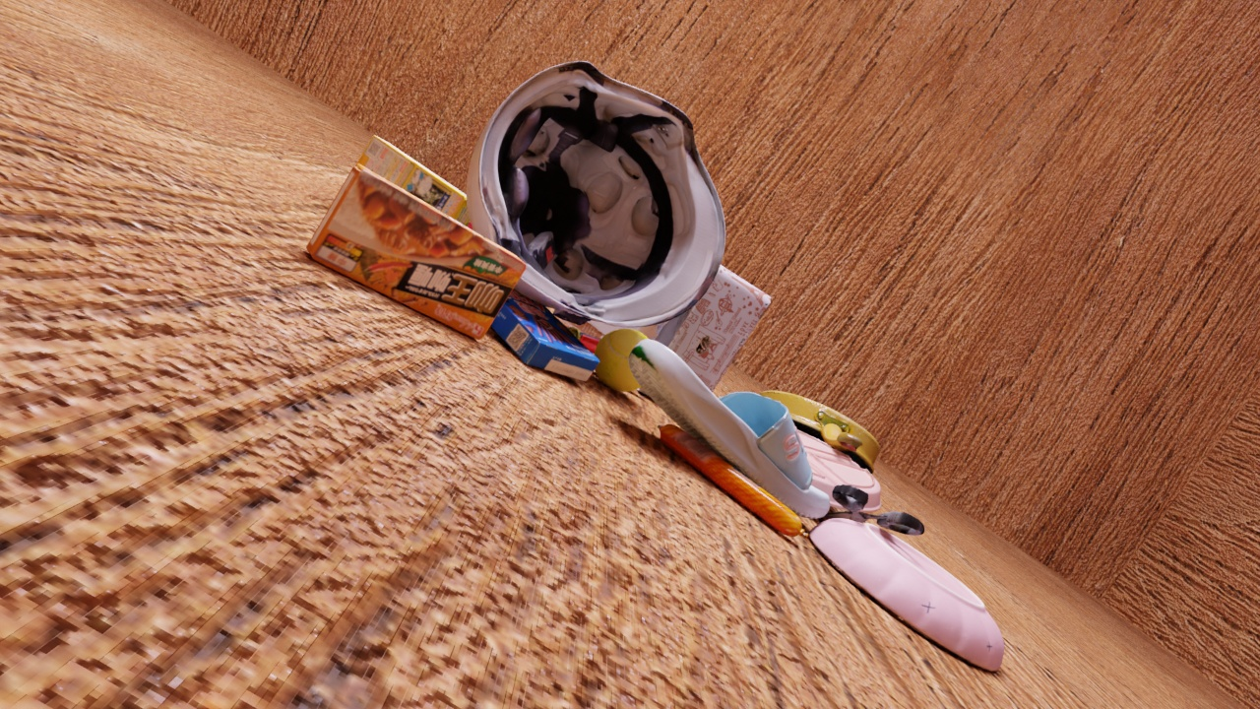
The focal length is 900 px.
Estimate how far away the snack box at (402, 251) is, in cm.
69.5
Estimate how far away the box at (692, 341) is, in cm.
111.7
